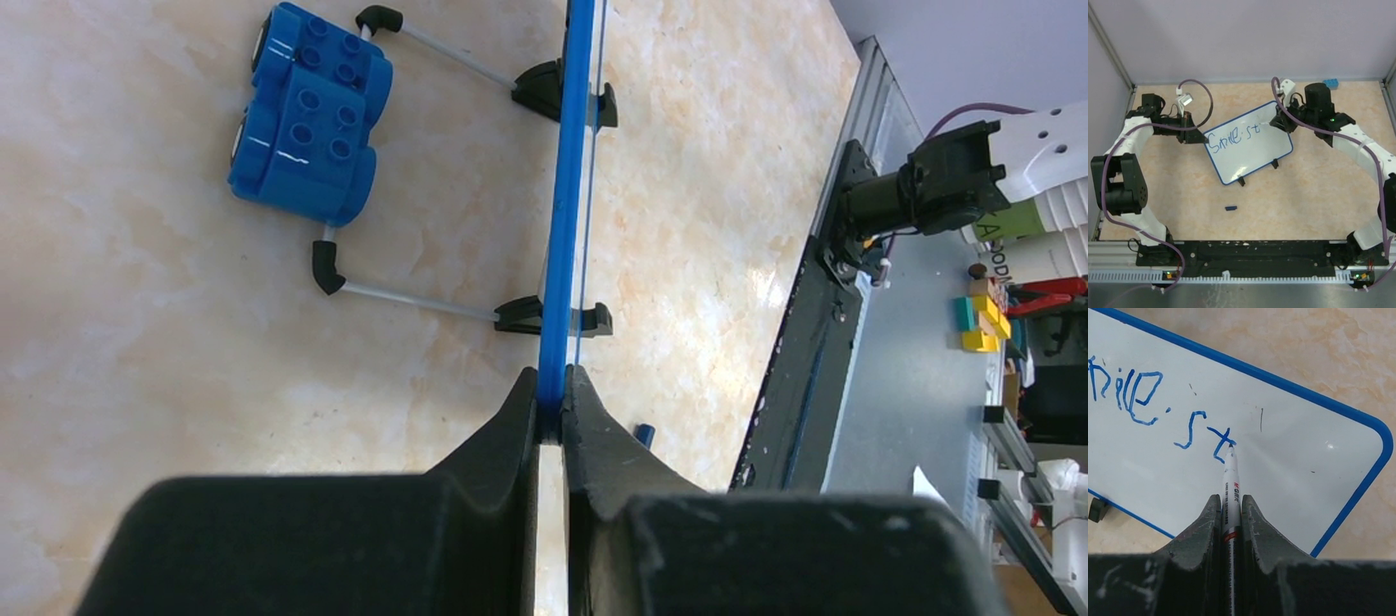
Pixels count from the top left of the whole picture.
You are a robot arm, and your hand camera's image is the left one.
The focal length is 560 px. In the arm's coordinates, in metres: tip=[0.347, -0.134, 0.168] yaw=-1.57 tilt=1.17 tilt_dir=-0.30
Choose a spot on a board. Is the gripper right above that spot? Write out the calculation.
Board: at (563, 218)
Going straight down, the gripper lands at: (370, 399)
Error right in the image ≈ -0.018 m, ignoring height (the point only appears right of the landing spot because of the viewpoint)
Error up in the image ≈ 0.033 m
Image right, in the arm's axes = (cos(yaw), sin(yaw)) = (cos(-1.57), sin(-1.57)) = (0.001, -1.000)
Image up, in the arm's axes = (-sin(yaw), cos(yaw)) = (1.000, 0.001)
Move = error right · image right + error up · image up = -0.018 · (0.001, -1.000) + 0.033 · (1.000, 0.001) = (0.033, 0.018) m
New position = tip + move = (0.347, -0.134) + (0.033, 0.018) = (0.380, -0.116) m
Distance to move = √(0.033² + 0.018²) = 0.038 m
Lined up (within 0.02 m)? 0.038 ≥ 0.02, so no
